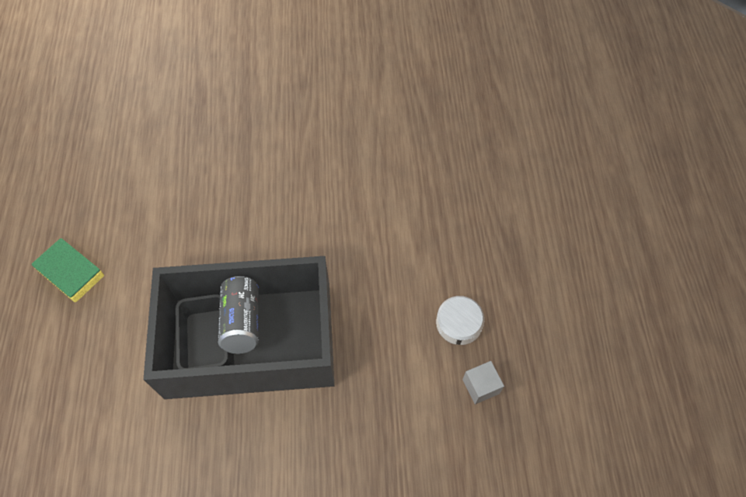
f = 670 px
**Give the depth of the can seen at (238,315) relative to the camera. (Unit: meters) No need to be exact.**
about 1.1m

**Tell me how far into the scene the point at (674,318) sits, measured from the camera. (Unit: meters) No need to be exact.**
about 1.2m

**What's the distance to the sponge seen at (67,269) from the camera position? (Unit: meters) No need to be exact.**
about 1.3m

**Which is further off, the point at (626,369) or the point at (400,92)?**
the point at (400,92)

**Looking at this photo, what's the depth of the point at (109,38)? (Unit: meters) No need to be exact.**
about 1.6m

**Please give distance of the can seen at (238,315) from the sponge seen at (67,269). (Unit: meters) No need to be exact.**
about 0.4m

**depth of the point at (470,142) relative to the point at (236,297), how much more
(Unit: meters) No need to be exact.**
about 0.3m

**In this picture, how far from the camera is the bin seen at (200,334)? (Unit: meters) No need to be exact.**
about 1.2m

